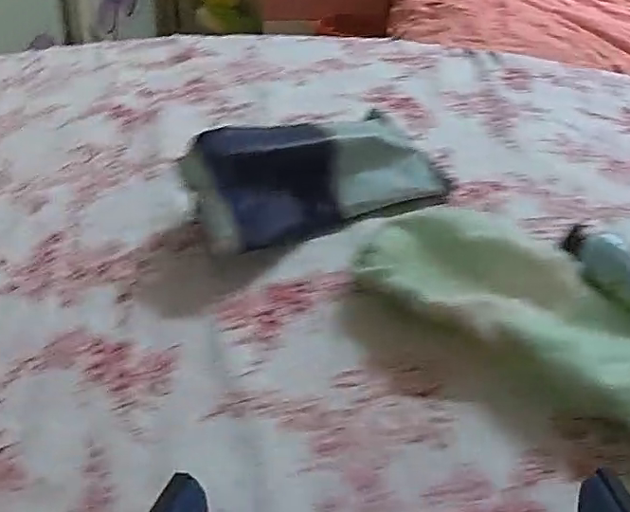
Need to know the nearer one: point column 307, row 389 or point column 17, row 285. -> point column 307, row 389
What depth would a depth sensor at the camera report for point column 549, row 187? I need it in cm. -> 26.5 cm
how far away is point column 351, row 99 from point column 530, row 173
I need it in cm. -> 11.5 cm
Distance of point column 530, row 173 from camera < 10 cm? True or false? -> false
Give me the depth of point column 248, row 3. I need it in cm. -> 199.0 cm
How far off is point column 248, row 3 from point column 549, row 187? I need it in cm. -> 197.9 cm
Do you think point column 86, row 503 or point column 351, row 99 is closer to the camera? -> point column 86, row 503
